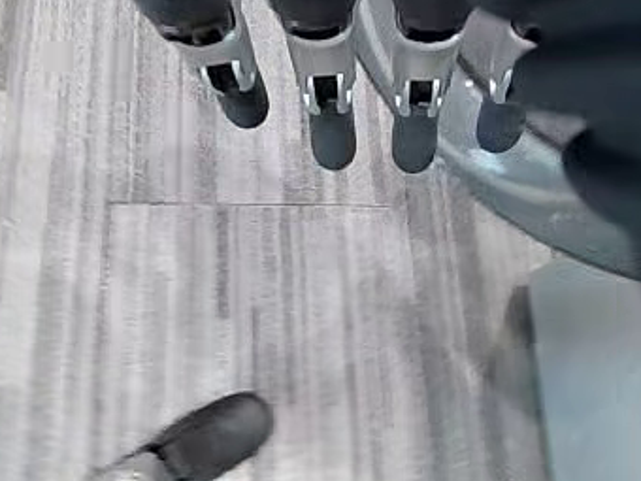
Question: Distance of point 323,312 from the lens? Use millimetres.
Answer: 617 millimetres

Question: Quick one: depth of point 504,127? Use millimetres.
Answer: 171 millimetres

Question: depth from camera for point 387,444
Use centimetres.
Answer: 59.8 centimetres

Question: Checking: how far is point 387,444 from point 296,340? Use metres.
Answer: 0.140 metres

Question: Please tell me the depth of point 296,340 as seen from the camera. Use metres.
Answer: 0.608 metres

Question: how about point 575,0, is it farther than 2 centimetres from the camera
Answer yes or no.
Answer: yes

